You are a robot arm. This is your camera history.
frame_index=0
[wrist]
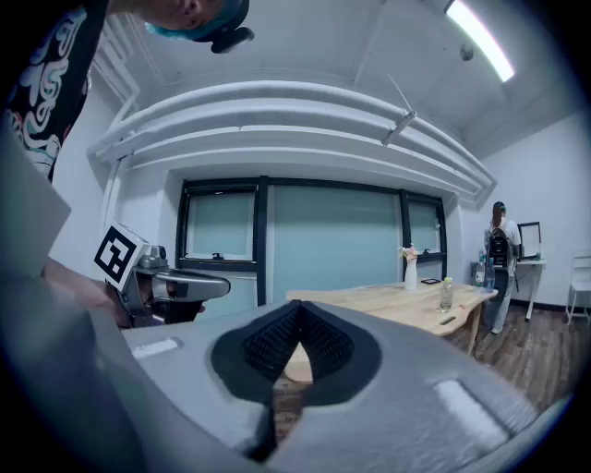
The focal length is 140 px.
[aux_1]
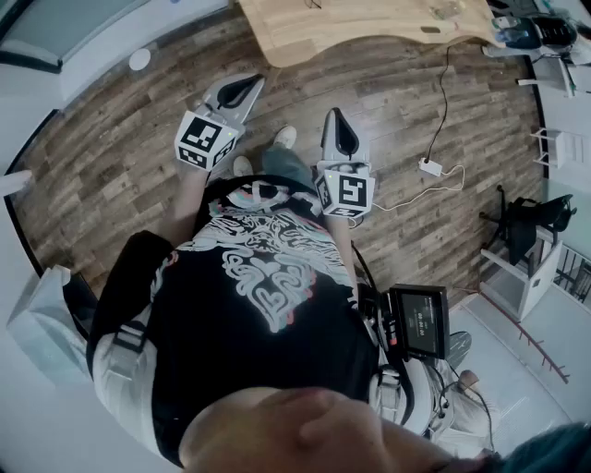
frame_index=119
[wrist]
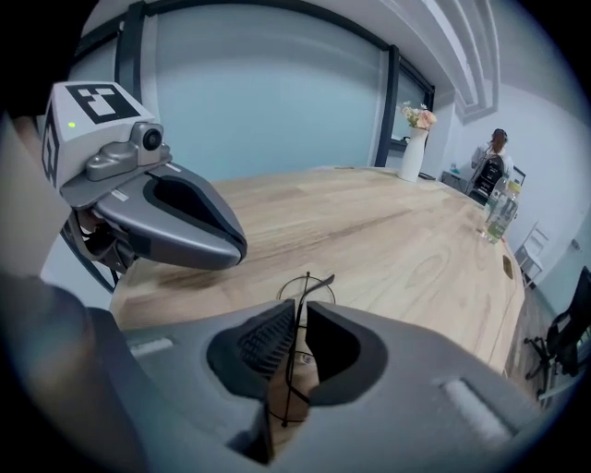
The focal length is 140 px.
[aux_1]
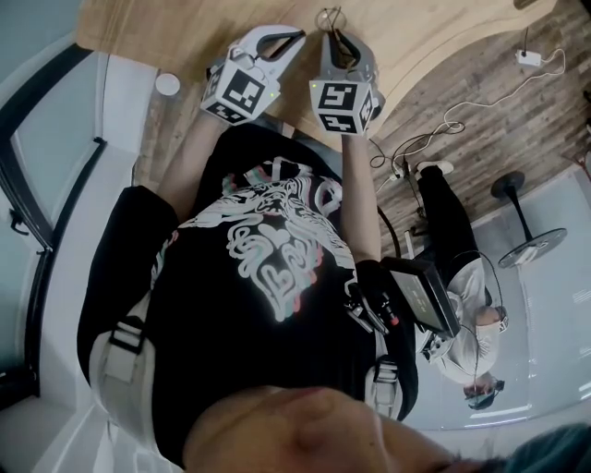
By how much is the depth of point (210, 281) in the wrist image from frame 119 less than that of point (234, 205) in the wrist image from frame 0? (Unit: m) 1.26 meters.
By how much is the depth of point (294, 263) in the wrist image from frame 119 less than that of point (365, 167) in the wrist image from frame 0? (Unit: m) 1.08 meters.
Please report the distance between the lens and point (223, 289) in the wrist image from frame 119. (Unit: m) ~0.14 meters.
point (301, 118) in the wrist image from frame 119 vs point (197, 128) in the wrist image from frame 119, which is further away Point (301, 118) in the wrist image from frame 119.
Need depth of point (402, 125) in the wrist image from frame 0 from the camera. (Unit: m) ~0.79 meters.
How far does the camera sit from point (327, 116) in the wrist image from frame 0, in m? ~0.86 meters.
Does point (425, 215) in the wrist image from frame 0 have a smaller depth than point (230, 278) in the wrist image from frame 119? Nope.
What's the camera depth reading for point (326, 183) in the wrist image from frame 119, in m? ~0.42 meters.
